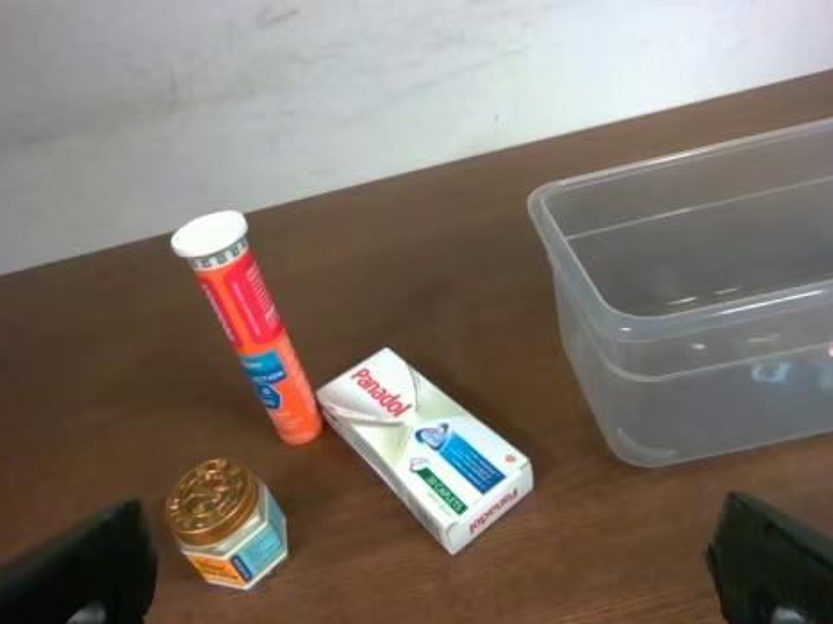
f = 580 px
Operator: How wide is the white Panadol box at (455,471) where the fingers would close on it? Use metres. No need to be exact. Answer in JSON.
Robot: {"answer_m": 0.05}
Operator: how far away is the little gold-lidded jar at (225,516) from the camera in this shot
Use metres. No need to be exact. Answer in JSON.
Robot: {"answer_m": 0.24}
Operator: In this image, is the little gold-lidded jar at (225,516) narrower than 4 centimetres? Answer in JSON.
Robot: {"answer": false}
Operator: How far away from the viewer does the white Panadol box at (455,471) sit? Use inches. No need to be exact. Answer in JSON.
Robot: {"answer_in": 11}
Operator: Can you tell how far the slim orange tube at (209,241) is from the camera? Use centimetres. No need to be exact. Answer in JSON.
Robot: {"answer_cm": 25}
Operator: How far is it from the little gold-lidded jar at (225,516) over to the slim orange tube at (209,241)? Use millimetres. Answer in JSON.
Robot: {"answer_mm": 118}
